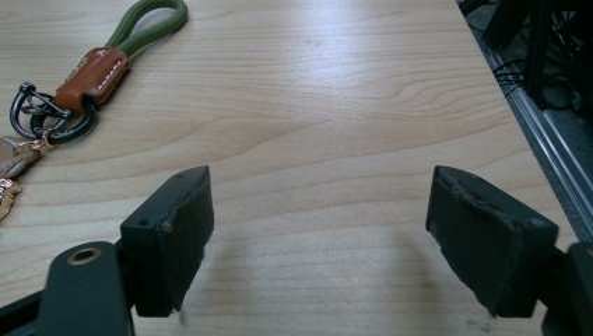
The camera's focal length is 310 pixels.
**What's the range from the camera to the keychain? Tell me briefly.**
Measured from the camera, the keychain is 14.2 cm away.

**Quick check: width of the tan leather charm at <95, 76>? Tell me briefly.**
The estimated width of the tan leather charm at <95, 76> is 2.1 cm.

**length the tan leather charm at <95, 76> please
Tell me briefly.**
At full length, the tan leather charm at <95, 76> measures close to 4.1 cm.

